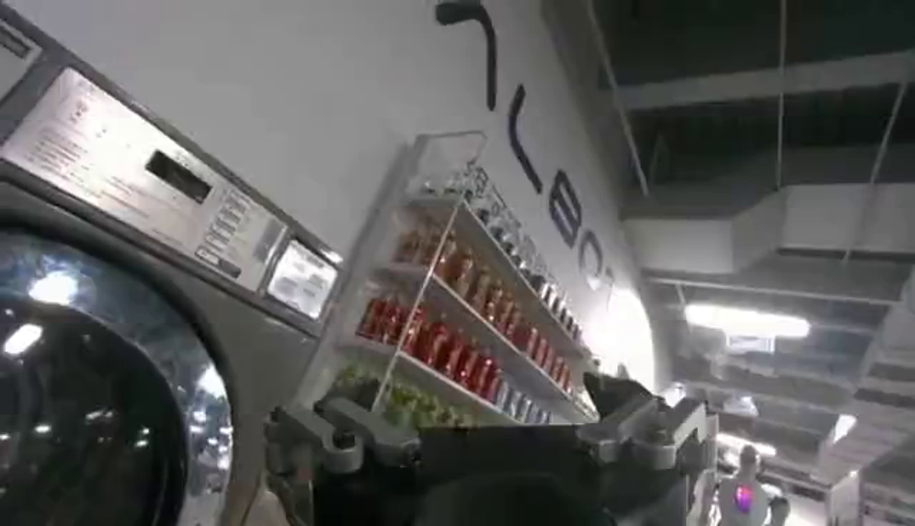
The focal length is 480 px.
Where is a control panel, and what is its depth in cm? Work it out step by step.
Position in the image: (159, 177)
Edges: (126, 223), (171, 140)
Span in the image = √((171 − 126)² + (223 − 140)²) = 94 px
Physical span ≈ 10.7 cm
Depth = focal length × physical span ÷ span in the image = 480 × 10.7 ÷ 94 = 54.6 cm
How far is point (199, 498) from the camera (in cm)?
61.6
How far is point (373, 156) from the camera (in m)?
2.044
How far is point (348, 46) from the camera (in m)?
1.870
